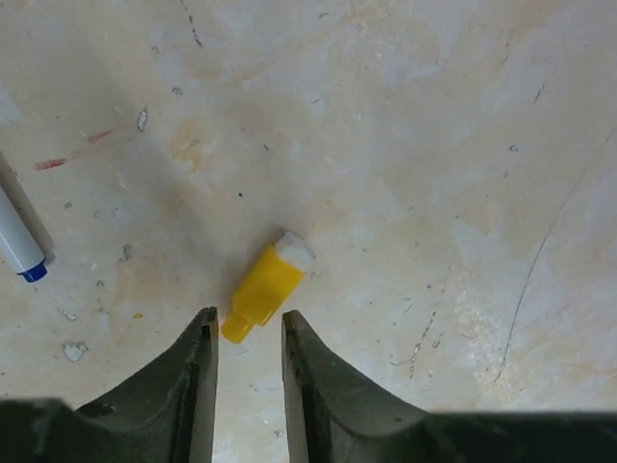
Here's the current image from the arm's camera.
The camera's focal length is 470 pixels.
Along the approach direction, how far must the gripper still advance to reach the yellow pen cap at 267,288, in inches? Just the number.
0.4
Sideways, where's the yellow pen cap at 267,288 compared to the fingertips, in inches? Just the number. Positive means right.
+0.2
